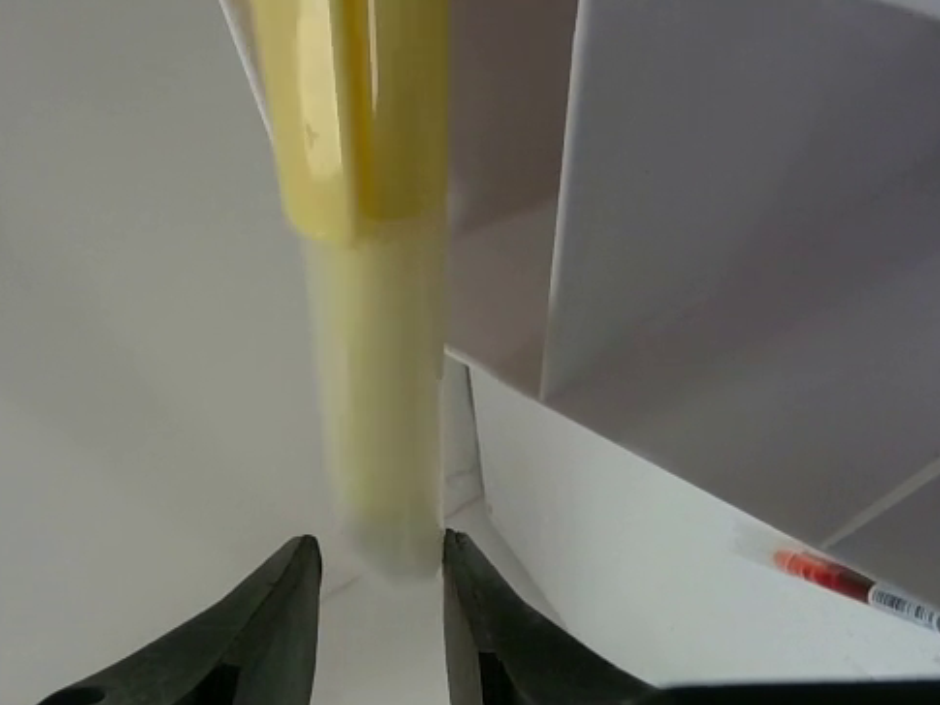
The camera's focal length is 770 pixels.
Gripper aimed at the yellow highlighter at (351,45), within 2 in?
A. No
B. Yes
A
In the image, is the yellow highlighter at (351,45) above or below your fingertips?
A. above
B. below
A
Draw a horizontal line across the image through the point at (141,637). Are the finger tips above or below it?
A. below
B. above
B
